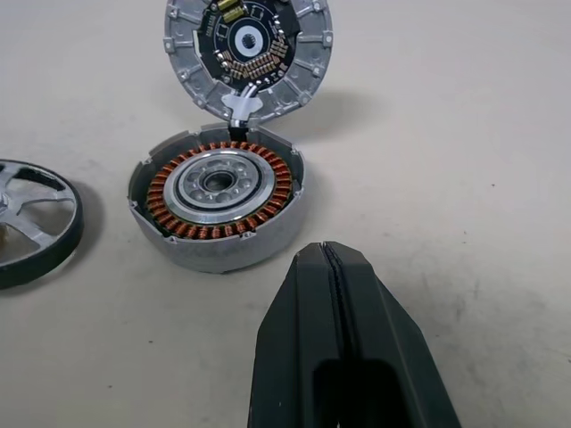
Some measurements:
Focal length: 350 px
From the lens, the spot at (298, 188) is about 19.1 cm away.
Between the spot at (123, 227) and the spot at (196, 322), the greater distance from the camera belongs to the spot at (123, 227).
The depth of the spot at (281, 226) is 17.2 cm.
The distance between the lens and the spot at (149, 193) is 19.1 cm.
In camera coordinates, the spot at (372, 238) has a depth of 18.9 cm.
